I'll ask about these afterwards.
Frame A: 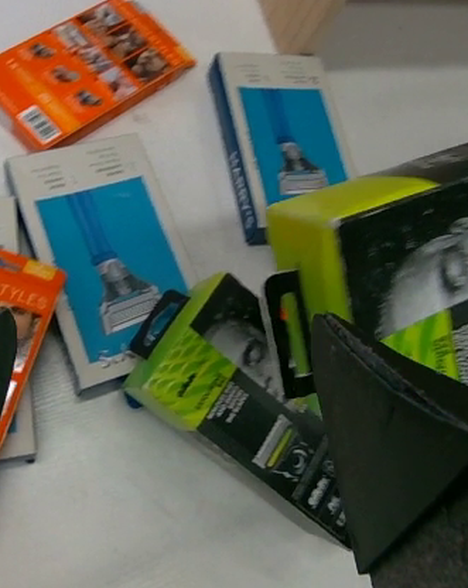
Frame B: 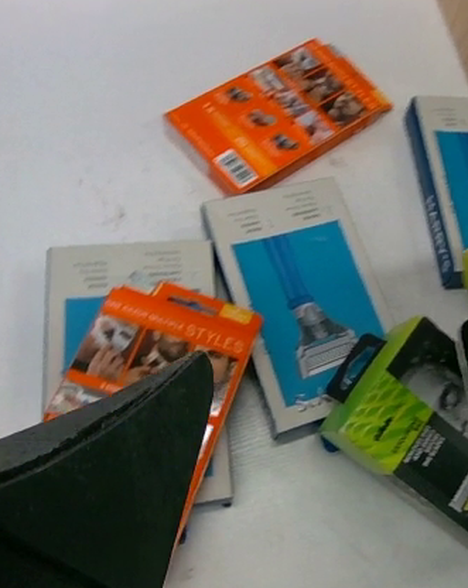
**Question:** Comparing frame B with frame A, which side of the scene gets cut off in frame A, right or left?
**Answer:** left

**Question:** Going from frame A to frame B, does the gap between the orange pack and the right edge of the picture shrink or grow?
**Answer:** shrink

